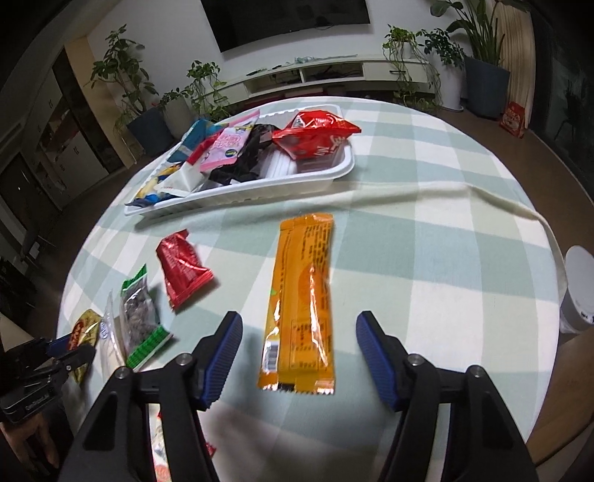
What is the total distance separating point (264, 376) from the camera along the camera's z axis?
12.0 centimetres

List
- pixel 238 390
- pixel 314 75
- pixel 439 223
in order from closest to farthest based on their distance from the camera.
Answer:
pixel 238 390, pixel 439 223, pixel 314 75

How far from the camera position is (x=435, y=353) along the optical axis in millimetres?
104

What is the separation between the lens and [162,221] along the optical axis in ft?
0.778

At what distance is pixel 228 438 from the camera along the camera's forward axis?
0.098m

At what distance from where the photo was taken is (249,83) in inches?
59.87

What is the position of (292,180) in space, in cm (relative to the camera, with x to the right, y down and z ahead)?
(-0.4, -6.1, 17.6)

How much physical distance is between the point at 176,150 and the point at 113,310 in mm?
218

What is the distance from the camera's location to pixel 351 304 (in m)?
0.136

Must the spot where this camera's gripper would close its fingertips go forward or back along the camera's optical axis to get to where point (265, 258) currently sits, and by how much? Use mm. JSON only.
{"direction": "forward", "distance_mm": 43}

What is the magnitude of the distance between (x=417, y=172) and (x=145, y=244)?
309 millimetres

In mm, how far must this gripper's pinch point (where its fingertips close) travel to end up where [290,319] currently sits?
7

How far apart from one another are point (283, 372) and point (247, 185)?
146 mm

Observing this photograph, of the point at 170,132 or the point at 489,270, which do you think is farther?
the point at 170,132

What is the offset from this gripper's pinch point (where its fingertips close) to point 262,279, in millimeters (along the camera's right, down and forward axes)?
(-26, -20, 32)

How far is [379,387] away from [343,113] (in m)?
0.376

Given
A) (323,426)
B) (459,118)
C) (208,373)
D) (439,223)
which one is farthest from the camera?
(459,118)

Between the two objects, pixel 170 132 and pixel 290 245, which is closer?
pixel 290 245

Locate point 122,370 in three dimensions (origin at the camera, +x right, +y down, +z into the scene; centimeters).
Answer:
(-6.8, 4.4, 6.1)

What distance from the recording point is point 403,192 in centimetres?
17.1

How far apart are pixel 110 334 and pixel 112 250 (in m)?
0.172

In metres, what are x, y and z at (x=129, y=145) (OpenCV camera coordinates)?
(-2.098, -1.384, 2.003)

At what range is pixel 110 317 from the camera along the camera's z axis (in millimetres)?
140

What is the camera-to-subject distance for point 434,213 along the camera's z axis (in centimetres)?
15.9

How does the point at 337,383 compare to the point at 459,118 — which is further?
the point at 459,118

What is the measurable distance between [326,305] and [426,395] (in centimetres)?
8.3

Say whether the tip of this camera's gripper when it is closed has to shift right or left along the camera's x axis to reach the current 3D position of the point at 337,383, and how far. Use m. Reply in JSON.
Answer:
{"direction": "right", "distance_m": 0.021}
